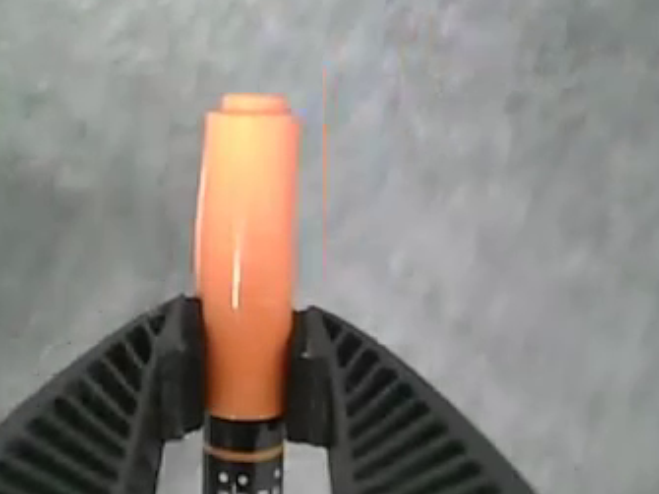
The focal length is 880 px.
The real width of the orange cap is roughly 1.4 centimetres.
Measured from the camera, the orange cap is 12.3 centimetres away.
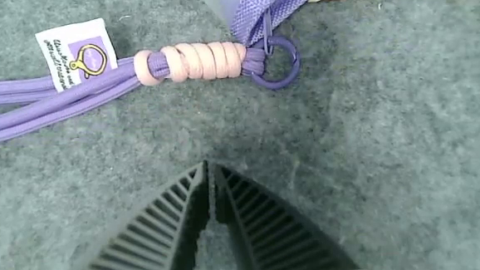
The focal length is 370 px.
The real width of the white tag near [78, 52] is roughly 2.7 centimetres.
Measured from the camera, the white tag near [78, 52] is 15.8 centimetres away.
